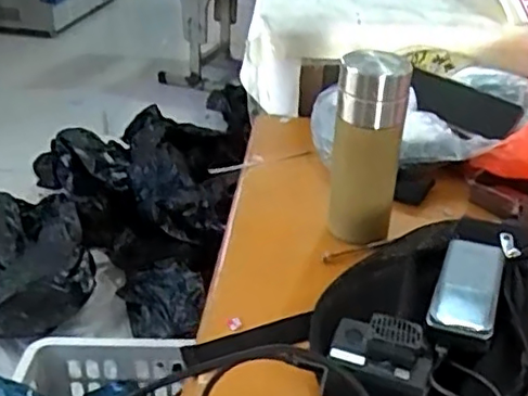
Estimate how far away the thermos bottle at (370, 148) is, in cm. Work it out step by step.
Opposite edges: (377, 51), (356, 246)
Actual span ≈ 19.5 cm
Span in pixels = √((377 − 356)² + (246 − 51)²) = 196 px
Focal length ≈ 680 px
Depth = focal length × actual span / span in pixels = 680 × 19.5 / 196 = 67.7 cm
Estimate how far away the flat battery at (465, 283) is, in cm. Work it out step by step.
Opposite edges: (478, 242), (455, 334)
Actual span ≈ 8.2 cm
Span in pixels = √((478 − 455)² + (334 − 242)²) = 95 px
Depth = focal length × actual span / span in pixels = 680 × 8.2 / 95 = 58.7 cm
